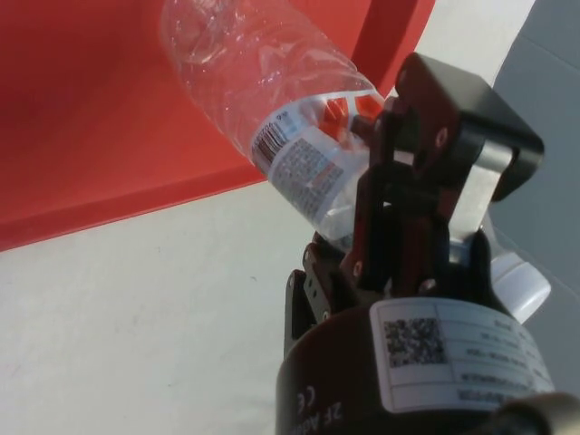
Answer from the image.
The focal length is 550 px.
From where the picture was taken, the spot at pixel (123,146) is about 33.6 cm away.
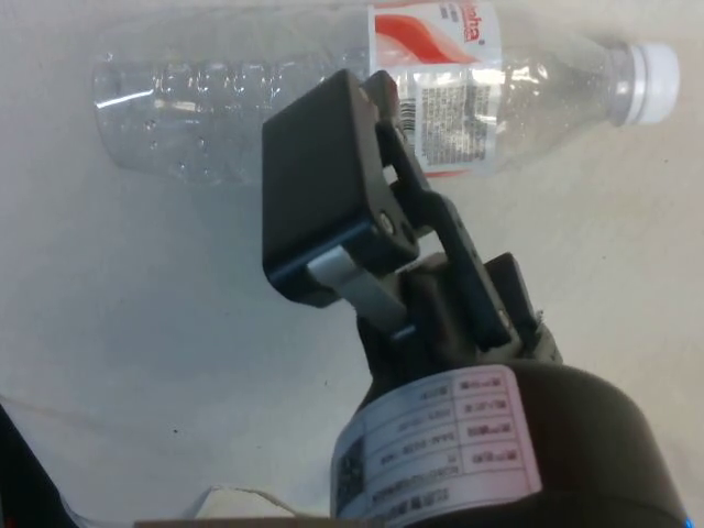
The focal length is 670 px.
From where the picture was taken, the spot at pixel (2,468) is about 55.2 cm away.
